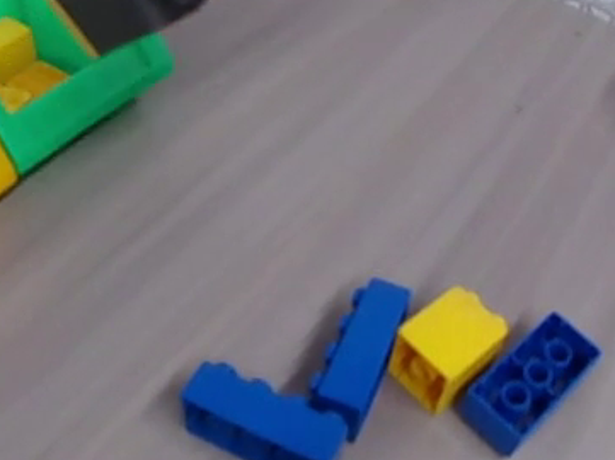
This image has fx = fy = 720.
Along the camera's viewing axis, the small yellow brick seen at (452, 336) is 11.3 inches out.
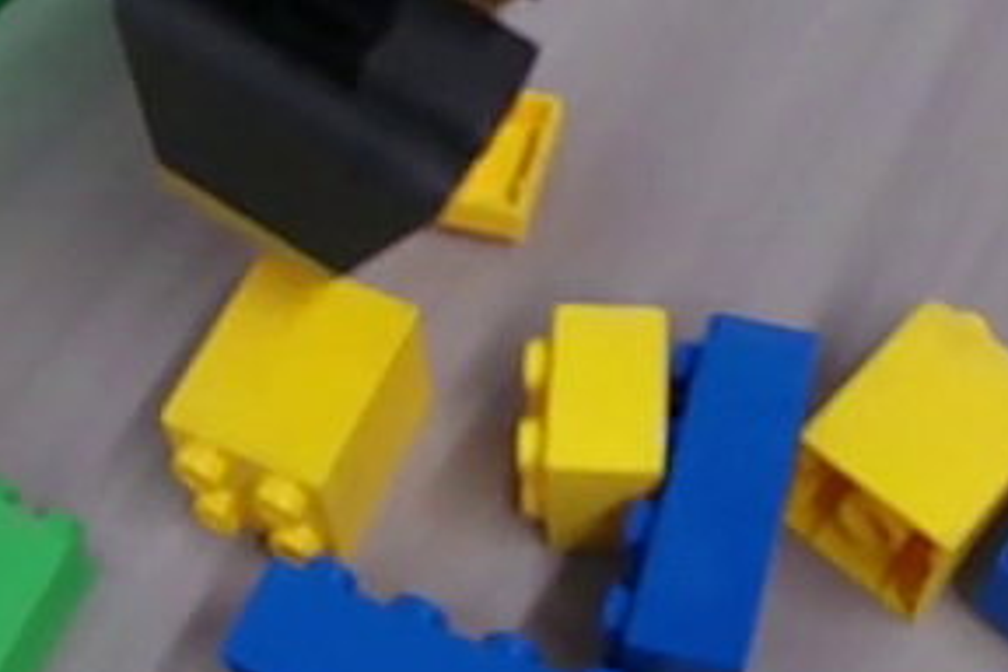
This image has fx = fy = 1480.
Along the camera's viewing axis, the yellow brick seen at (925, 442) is 9.5 inches out.
